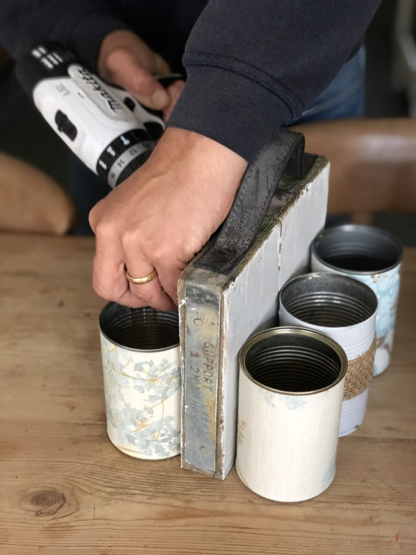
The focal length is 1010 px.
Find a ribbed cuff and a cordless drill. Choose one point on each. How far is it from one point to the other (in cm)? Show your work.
Ribbed cuff: pixel (229, 110), depth ≈ 69.5 cm
Cordless drill: pixel (90, 111), depth ≈ 90.1 cm
Difference across the image ≈ 12.4 cm
Depth difference = 90.1 - 69.5 = 20.6 cm
Straight-line distance = √(difference across the image² + depth difference²) = √(12.4² + 20.6²) = 24.0 cm
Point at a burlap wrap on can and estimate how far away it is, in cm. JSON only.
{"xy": [359, 373], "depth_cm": 78.8}
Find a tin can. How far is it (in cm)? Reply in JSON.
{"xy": [289, 412], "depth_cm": 69.8}
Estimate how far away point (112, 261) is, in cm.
73.8
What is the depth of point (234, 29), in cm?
68.9
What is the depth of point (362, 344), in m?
0.773
